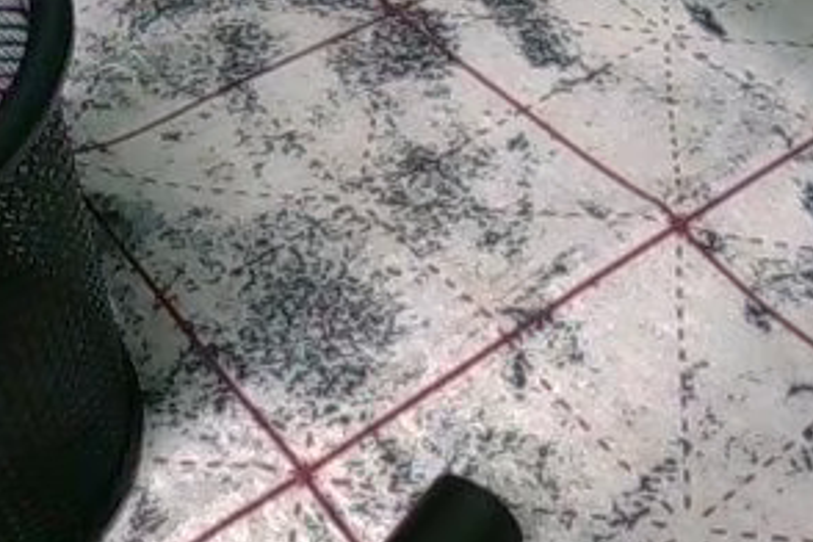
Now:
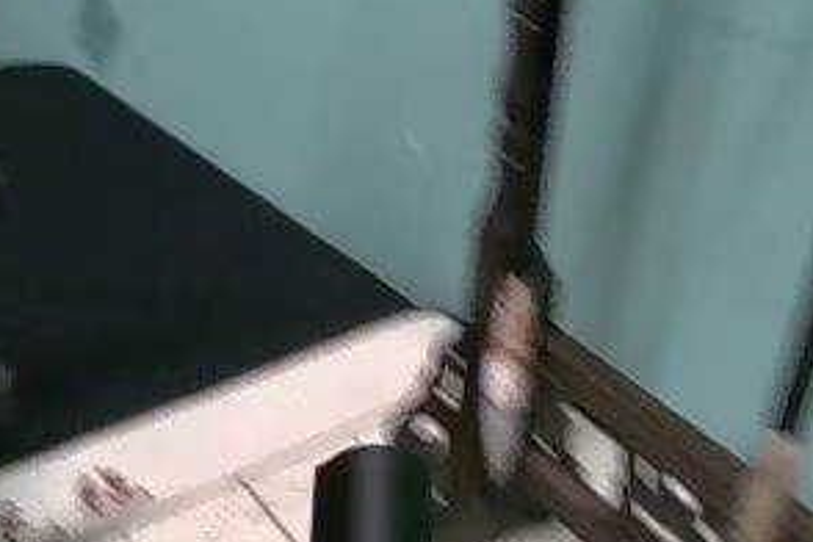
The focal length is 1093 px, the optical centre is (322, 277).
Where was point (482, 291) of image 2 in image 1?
out of view
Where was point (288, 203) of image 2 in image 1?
out of view
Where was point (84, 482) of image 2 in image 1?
out of view
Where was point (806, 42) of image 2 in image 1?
out of view
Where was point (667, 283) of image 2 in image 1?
out of view
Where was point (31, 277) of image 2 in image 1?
out of view
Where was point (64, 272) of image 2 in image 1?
out of view
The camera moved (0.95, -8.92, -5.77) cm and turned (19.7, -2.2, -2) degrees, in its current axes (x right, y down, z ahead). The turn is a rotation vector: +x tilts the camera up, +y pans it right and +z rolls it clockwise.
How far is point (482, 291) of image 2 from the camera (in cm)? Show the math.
Match in image 1: out of view, so can't triangulate
Estimated depth ≈ 31.9 cm
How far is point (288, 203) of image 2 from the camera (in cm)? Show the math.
Match in image 1: out of view, so can't triangulate
Estimated depth ≈ 60.8 cm
